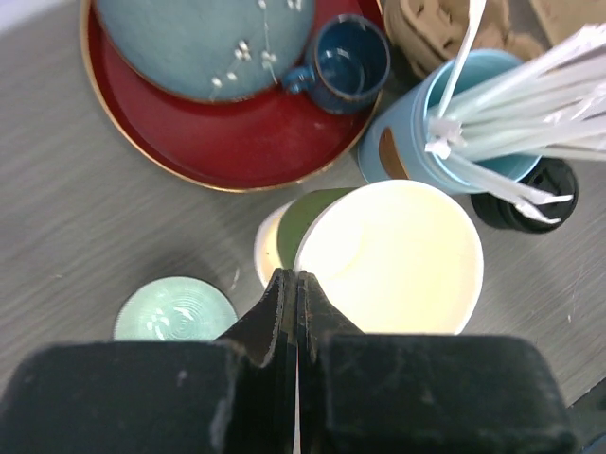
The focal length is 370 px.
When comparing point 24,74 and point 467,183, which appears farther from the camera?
point 24,74

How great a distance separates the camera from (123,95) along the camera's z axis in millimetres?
371

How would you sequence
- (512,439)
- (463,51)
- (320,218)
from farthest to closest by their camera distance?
(463,51) > (320,218) > (512,439)

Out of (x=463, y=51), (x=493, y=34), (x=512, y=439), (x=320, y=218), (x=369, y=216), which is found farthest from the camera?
(x=493, y=34)

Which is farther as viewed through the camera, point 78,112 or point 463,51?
point 78,112

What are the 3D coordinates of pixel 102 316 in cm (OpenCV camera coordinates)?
(-20.6, 9.0, 37.9)

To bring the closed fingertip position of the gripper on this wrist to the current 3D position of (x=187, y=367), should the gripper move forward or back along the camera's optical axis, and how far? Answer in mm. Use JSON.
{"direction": "back", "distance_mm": 117}

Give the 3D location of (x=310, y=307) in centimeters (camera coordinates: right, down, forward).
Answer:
(0.2, 2.1, 9.9)

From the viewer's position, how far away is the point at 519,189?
0.237 metres

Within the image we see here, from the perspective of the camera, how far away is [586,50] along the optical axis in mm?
242

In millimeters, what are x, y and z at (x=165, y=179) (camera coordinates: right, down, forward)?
(-144, -52, 385)

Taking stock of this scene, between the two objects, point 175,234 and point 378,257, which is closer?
point 378,257

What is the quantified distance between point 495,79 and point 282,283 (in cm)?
26.0

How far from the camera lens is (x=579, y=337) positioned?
472 millimetres

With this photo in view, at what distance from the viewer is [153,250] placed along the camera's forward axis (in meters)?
0.385

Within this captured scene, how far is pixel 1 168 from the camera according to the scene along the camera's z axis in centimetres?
35.9

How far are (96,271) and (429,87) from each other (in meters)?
0.353

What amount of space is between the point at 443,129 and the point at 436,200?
0.101m

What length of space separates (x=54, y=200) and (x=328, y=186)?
28.1cm

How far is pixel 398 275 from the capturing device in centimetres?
20.4

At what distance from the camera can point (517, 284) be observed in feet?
1.494

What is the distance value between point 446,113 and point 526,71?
0.213ft

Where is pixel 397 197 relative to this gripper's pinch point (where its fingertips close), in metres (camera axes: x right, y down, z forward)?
(0.048, -0.033, 0.027)

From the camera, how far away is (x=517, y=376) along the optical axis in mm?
32

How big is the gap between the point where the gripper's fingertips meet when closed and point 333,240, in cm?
7.3

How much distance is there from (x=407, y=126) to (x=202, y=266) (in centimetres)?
24.7

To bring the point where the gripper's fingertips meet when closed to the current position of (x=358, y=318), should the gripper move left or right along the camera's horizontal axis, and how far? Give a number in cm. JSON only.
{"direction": "right", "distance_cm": 3.3}
